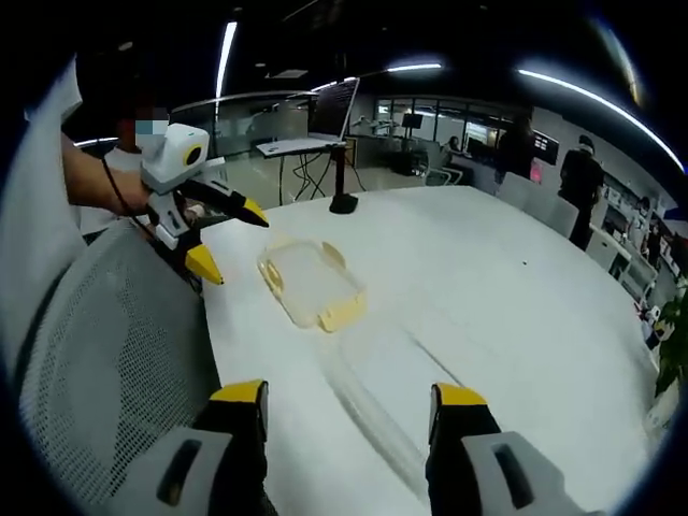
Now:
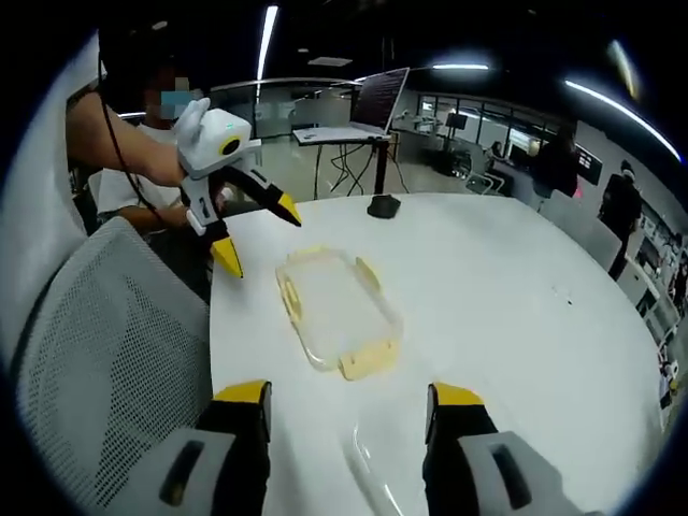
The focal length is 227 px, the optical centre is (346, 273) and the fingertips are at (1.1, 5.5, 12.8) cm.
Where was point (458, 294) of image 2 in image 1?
[416, 263]
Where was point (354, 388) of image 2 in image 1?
[333, 337]
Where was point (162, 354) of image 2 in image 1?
[164, 345]
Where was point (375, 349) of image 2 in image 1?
[347, 305]
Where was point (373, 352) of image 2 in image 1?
[345, 307]
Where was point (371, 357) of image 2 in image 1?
[344, 311]
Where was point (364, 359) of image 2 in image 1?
[339, 313]
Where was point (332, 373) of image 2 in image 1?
[314, 328]
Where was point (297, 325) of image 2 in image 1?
[280, 297]
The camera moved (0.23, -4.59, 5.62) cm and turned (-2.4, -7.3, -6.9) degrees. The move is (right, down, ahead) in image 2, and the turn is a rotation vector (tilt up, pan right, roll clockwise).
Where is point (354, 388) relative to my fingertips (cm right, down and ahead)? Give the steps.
Same point in image 1: (333, 337)
Lens distortion: too large to triangulate
Estimated depth ≈ 19.2 cm
Right of the camera ≈ 0.8 cm
Down from the camera ≈ 10.7 cm
Offset = (right, down, depth) − fingertips = (0.8, 10.7, 19.2) − (1.1, 5.5, 12.8) = (-0.3, 5.2, 6.4) cm
Between the fingers? no
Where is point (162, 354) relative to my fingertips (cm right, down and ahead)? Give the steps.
Same point in image 1: (164, 345)
Lens distortion: too large to triangulate
Estimated depth ≈ 16.2 cm
Right of the camera ≈ -18.5 cm
Down from the camera ≈ 8.1 cm
Offset = (right, down, depth) − fingertips = (-18.5, 8.1, 16.2) − (1.1, 5.5, 12.8) = (-19.6, 2.6, 3.4) cm
Between the fingers? no
